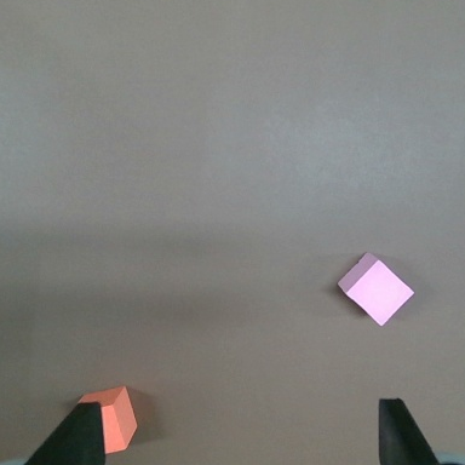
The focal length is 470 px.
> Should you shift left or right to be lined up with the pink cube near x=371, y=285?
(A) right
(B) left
A
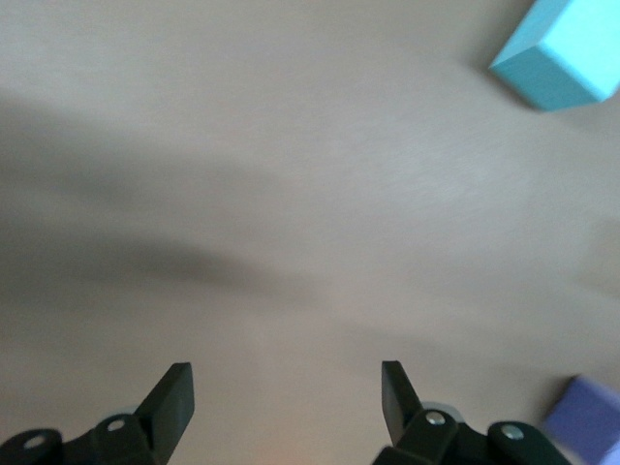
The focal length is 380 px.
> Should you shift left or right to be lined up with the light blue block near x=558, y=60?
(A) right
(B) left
A
